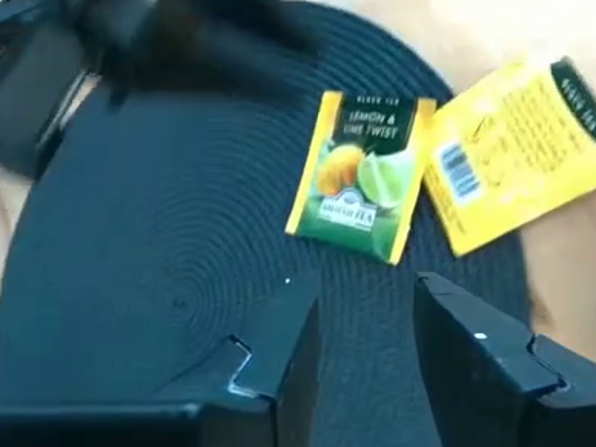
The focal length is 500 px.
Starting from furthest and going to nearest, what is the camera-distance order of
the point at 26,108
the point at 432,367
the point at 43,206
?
the point at 43,206 → the point at 26,108 → the point at 432,367

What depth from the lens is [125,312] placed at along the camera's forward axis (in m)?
0.319

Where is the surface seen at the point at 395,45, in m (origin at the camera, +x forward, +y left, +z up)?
(0.247, -0.049, 0.090)

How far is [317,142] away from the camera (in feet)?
0.856

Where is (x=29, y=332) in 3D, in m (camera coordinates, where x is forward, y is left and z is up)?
(0.372, 0.193, -0.079)

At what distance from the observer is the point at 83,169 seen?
0.373 metres

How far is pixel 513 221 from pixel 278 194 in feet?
0.405

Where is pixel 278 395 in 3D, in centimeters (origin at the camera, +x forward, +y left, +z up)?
(6.0, 0.2, -2.0)

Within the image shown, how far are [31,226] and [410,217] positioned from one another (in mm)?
310

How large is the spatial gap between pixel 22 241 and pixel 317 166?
0.269 meters

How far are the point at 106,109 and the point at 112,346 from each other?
0.559ft

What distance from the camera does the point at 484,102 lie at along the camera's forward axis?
21.3 cm

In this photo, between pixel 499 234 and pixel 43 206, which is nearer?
pixel 499 234

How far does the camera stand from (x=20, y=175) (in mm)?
148

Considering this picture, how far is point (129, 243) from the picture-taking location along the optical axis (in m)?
0.329

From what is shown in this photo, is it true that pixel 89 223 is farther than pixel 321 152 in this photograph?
Yes

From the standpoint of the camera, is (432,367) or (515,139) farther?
(515,139)

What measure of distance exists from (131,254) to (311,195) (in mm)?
138

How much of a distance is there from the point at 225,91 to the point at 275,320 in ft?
0.456

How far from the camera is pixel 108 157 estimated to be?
1.181ft

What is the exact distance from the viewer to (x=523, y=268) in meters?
0.196

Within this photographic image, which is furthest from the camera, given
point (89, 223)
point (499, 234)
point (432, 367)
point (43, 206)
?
point (43, 206)

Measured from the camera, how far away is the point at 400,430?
212 millimetres
